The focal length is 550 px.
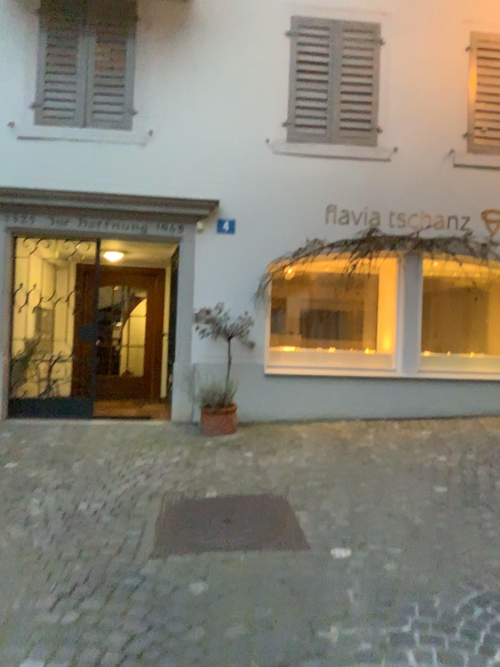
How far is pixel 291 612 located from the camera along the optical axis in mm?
2359

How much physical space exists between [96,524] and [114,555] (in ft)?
1.55

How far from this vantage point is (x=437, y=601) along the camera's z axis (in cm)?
244

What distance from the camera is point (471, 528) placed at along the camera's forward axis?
325 centimetres

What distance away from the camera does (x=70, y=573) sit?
2.73 metres

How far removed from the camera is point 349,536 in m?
3.13

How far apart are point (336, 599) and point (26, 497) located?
2.33 m

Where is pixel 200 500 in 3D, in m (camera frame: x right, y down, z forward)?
(-0.33, 1.18, 3.74)

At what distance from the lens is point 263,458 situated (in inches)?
186

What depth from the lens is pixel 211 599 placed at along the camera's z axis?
2461 mm

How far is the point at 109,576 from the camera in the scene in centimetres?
269

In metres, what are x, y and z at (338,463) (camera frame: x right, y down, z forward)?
(0.74, 1.14, 4.55)

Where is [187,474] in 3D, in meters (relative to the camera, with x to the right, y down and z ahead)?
(-0.48, 1.16, 4.32)

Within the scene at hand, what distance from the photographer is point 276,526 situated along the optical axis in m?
3.30
